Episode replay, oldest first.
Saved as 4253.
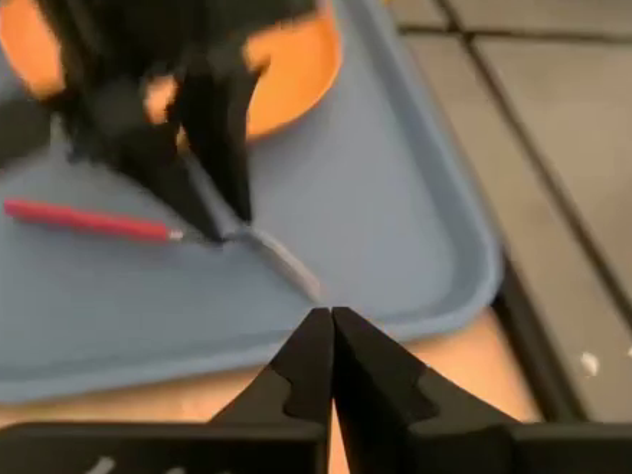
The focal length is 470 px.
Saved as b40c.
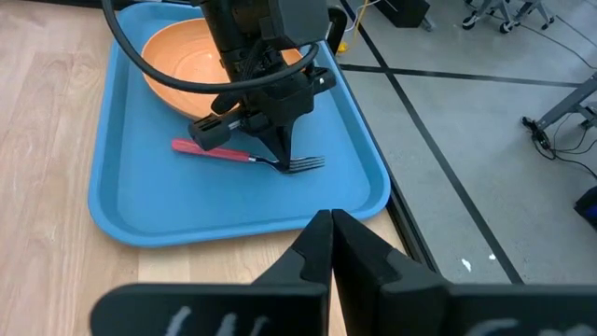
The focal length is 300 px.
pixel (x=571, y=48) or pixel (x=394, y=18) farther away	pixel (x=571, y=48)
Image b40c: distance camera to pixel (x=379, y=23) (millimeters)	2667
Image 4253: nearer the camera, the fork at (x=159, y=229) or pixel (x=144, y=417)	pixel (x=144, y=417)
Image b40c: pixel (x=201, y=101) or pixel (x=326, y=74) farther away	pixel (x=201, y=101)
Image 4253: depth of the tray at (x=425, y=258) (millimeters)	323
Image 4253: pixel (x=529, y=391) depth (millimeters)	289
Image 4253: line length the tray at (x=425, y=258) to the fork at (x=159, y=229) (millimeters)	176
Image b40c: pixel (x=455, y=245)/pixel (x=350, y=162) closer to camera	pixel (x=350, y=162)
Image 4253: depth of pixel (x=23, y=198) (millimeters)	273
